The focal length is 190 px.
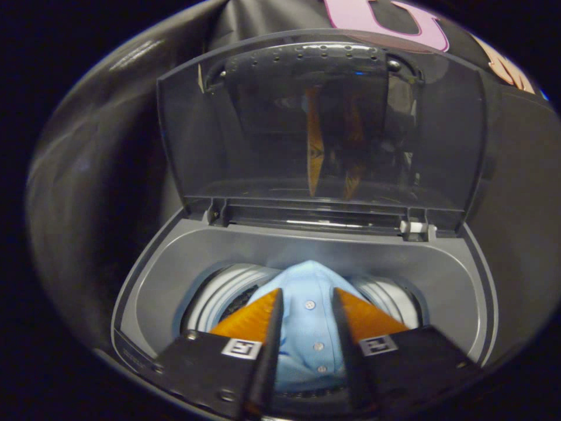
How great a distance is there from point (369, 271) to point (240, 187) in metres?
0.167

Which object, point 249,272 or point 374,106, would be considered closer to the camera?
point 374,106

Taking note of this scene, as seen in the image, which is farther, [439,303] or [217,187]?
[217,187]

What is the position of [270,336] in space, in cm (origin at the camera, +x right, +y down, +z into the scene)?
(-0.9, 7.4, 7.9)

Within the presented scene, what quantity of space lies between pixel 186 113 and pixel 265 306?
0.718 feet

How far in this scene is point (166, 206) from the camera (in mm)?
299

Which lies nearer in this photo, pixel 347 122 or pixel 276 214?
pixel 347 122

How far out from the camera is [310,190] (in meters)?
0.176

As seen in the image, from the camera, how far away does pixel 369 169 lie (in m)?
0.147

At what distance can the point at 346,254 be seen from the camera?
168 mm

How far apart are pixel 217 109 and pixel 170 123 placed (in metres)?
0.075

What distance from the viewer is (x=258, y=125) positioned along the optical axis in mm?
153

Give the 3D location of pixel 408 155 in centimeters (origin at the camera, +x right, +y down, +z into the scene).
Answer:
(10.3, -5.4, 12.7)

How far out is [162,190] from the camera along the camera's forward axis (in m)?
0.289

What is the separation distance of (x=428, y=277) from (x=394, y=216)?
0.271 feet

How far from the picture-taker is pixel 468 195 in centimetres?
11.5

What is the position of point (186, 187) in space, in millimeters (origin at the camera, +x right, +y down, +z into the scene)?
(-121, -34, 222)

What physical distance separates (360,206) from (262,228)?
0.100 meters

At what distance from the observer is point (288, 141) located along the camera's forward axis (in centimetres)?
15.5

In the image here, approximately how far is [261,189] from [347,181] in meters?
0.084

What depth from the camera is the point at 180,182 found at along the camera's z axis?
0.723 feet
